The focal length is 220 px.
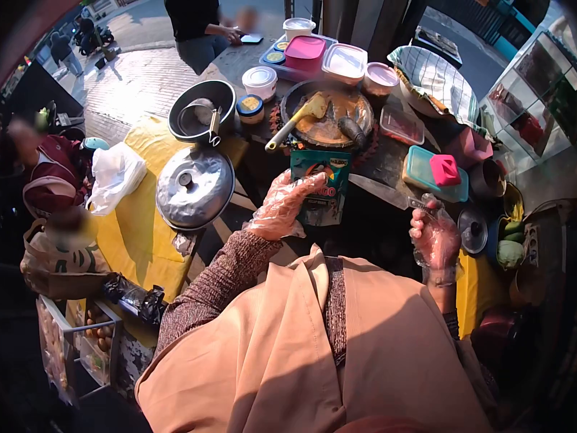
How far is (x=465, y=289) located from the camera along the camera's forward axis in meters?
0.56

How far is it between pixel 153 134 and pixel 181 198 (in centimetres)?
38.0

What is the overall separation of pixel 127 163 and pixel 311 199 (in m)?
0.73

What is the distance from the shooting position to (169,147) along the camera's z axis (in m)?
0.72

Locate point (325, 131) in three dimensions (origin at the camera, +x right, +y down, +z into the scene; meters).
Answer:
(0.114, -0.267, 0.653)

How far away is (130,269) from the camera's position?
2.032 ft

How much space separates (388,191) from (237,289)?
1.042 ft

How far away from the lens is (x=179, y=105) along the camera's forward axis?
651 mm

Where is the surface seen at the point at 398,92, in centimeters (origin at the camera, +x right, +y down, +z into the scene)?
(44.8, -52.0, 73.3)

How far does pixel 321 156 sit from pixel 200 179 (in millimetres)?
447

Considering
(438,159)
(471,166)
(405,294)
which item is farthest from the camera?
(471,166)

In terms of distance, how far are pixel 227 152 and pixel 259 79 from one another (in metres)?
0.27

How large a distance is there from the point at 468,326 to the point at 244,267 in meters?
0.80

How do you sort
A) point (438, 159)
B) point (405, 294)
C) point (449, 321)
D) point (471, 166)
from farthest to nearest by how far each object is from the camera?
point (471, 166) → point (438, 159) → point (449, 321) → point (405, 294)

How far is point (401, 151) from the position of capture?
685mm

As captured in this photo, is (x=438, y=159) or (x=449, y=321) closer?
(x=449, y=321)

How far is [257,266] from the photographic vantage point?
0.34m

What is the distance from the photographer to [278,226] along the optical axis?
0.33m

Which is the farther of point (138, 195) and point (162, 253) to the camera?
point (138, 195)

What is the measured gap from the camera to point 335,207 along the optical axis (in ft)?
1.14

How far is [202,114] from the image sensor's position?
68.6 centimetres

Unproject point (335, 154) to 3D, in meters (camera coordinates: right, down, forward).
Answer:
(0.070, -0.093, 0.319)
